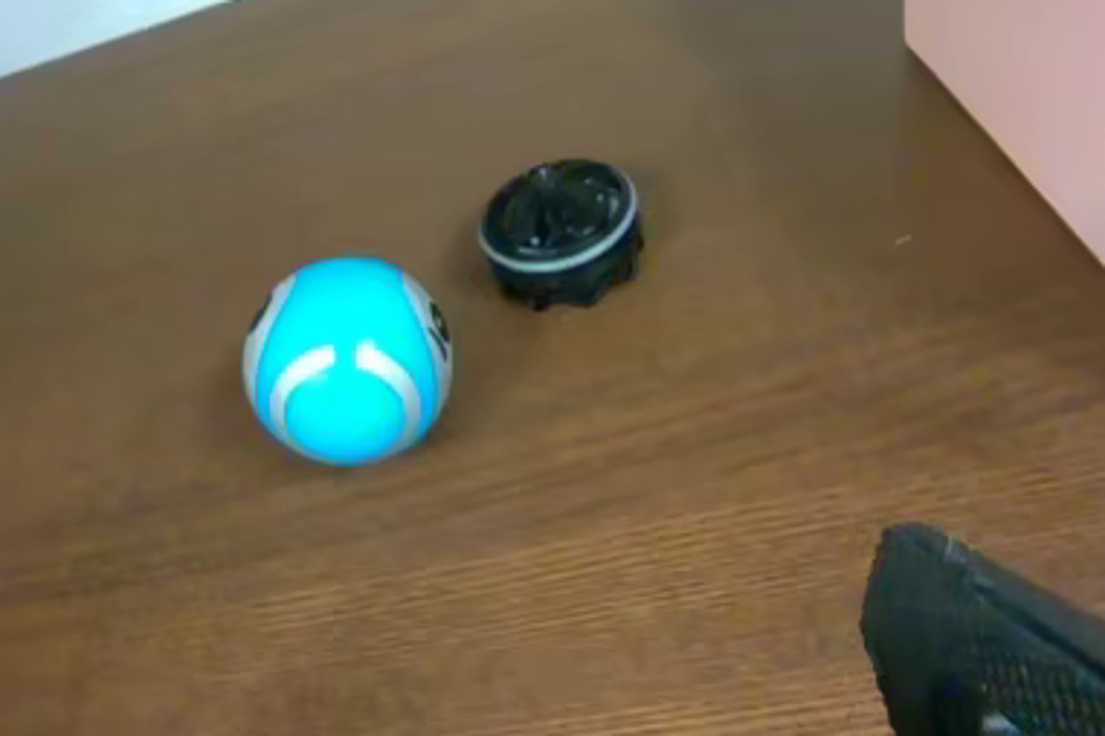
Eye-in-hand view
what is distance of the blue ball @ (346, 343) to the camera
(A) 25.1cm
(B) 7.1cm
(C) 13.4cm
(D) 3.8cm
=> A
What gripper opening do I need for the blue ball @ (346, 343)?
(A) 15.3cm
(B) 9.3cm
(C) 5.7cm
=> C
